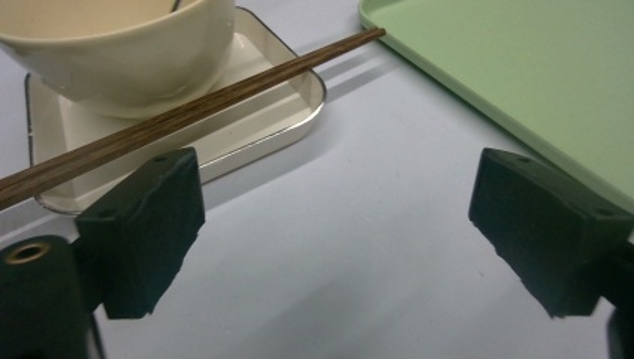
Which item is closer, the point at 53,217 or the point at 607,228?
the point at 607,228

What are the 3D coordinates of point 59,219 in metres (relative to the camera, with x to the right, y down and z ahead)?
(-0.126, 0.019, 0.157)

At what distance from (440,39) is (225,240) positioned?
0.686 feet

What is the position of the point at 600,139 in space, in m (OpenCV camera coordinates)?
(0.154, -0.022, 0.175)

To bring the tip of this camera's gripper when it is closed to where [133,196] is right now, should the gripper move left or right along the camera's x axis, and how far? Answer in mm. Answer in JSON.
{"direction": "left", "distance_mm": 44}

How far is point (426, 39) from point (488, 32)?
4.9 cm

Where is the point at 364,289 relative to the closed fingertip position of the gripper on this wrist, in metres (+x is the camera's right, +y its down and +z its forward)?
(0.014, 0.049, 0.025)

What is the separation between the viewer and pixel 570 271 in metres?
0.066

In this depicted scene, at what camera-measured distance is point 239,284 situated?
0.135m

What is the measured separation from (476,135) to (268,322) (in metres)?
0.147

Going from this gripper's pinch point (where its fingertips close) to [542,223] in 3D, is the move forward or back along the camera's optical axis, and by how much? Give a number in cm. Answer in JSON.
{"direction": "back", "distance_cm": 3.5}

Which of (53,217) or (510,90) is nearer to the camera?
(53,217)

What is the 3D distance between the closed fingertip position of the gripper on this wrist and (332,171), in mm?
63

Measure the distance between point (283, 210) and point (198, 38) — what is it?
0.303 feet

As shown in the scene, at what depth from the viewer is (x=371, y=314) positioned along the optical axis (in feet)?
0.414

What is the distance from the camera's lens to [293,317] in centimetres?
12.7

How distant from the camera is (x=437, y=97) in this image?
20.3 cm

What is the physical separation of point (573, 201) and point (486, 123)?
0.134 metres

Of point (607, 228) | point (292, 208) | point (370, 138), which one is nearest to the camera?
point (607, 228)

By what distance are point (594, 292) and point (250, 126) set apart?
166 millimetres

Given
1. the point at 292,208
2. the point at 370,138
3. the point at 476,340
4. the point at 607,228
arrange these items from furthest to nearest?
the point at 370,138
the point at 292,208
the point at 476,340
the point at 607,228

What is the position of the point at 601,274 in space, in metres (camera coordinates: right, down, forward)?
(0.057, 0.019, 0.064)

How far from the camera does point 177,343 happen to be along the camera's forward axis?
122 mm

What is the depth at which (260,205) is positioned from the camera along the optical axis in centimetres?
15.9

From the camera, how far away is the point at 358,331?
0.403 ft

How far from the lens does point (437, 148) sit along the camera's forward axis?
0.177 meters
